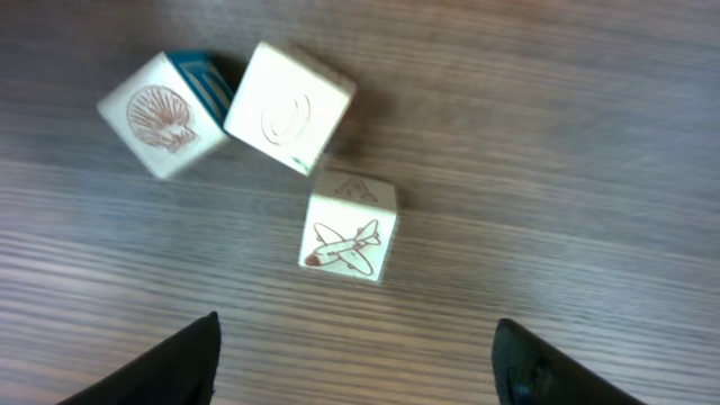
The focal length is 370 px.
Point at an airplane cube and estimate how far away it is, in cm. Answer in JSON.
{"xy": [351, 219], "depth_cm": 12.3}
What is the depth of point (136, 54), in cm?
13.4
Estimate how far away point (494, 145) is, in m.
0.140
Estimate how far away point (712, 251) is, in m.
0.153
